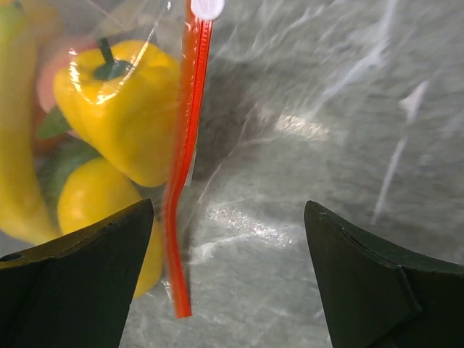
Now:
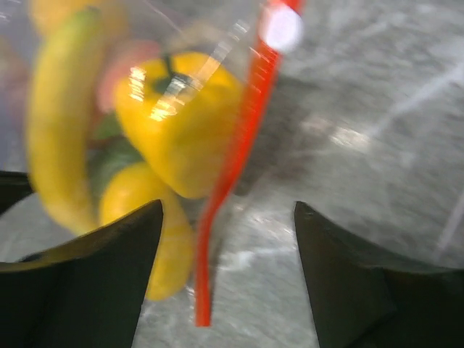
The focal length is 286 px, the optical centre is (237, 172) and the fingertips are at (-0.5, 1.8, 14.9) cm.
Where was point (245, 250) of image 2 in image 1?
[207, 242]
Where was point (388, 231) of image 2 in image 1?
[333, 205]
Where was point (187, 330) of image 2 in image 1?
[160, 330]
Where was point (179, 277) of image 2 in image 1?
[152, 270]
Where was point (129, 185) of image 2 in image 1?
[85, 183]
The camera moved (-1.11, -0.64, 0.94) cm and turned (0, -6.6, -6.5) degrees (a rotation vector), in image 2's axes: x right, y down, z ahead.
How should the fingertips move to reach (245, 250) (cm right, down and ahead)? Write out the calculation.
Same point in image 1: (207, 242)
Lens distortion: small
With the camera's turn undone = (207, 242) rotated by (0, 6.6, 6.5) degrees = (232, 240)
Shift in x = 232 - 245 = -13 px
Pixels from centre = 232 - 237 = -5 px
Depth = (focal length * move right - pixels from centre * move ahead) / shift = (286 * (-1.11) - (-5) * 0.94) / (-13) = (-317.46 - (-4.7)) / (-13) = -312.76 / (-13) = 24.1 cm
Right of the camera = (x - centre x) * depth / focal length = (245 - 237) * 24.1 / 286 = 0.7 cm
Down from the camera = (y - centre y) * depth / focal length = (250 - 172) * 24.1 / 286 = 6.6 cm
From the fingertips = (right, down, depth) - fingertips = (0.7, 6.6, 24.1) - (-0.5, 1.8, 14.9) = (1.2, 4.8, 9.2) cm
Between the fingers? no
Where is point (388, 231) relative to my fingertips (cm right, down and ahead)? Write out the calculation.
Same point in image 1: (333, 205)
Lens distortion: small, but there's too little parallax to triangulate reliably
Depth by eye ≈ 18.6 cm
Right of the camera = (x - centre x) * depth / focal length = (388 - 237) * 18.6 / 286 = 9.8 cm
Down from the camera = (y - centre y) * depth / focal length = (231 - 172) * 18.6 / 286 = 3.8 cm
From the fingertips = (right, down, depth) - fingertips = (9.8, 3.8, 18.6) - (-0.5, 1.8, 14.9) = (10.3, 2.0, 3.7) cm
Between the fingers? no
